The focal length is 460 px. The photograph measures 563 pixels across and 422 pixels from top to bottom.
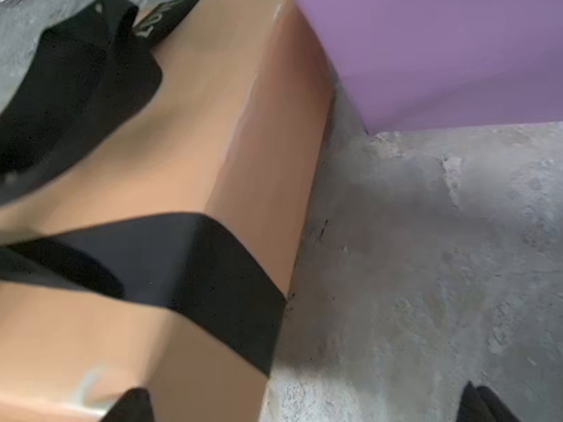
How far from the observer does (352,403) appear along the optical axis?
0.195 metres

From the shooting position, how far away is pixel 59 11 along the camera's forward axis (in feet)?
1.100

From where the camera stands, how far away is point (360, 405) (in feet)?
0.637

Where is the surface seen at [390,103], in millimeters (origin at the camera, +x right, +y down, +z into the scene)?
(45, -42, 186)

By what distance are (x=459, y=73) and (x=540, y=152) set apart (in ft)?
0.197

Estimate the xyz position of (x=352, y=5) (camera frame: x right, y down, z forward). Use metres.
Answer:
(0.022, -0.058, 0.134)

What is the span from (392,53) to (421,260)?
0.281 feet

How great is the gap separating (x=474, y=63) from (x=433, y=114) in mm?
39

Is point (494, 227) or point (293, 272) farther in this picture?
point (293, 272)

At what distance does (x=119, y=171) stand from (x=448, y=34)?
0.116m

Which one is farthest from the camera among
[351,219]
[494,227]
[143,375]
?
[351,219]

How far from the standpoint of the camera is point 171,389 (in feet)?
0.402

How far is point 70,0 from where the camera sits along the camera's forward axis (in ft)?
1.099

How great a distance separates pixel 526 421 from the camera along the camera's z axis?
174mm

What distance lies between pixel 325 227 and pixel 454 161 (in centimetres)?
6.4

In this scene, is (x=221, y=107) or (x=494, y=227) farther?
(x=494, y=227)

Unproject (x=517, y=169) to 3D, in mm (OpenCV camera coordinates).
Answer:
(101, -18, 196)

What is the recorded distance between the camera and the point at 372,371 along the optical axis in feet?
0.641

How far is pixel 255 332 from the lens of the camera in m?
0.156

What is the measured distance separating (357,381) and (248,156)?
0.327ft

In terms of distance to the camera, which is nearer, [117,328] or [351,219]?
[117,328]

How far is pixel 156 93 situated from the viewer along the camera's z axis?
173 millimetres

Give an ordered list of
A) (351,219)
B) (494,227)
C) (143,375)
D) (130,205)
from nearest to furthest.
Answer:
(143,375), (130,205), (494,227), (351,219)
